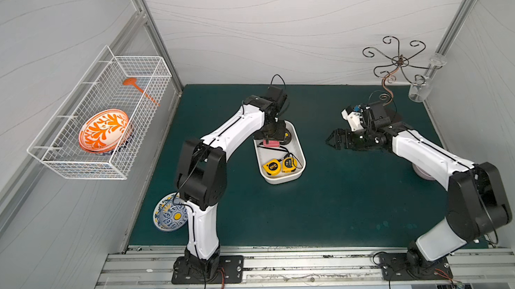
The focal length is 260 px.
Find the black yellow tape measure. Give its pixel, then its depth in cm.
(289, 164), 94.1 cm
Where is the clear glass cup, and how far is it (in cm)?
(421, 86), 92.2 cm
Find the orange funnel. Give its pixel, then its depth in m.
(128, 81), 0.796 m
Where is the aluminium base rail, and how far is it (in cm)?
(263, 264), 76.9 cm
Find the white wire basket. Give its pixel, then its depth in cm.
(100, 133), 64.3 cm
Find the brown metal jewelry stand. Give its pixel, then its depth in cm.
(387, 70), 82.7 cm
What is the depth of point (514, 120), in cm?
77.4
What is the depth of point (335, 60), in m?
1.199
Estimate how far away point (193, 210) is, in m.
0.543
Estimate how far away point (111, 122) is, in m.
0.652
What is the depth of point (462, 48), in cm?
101.0
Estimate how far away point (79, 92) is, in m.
0.664
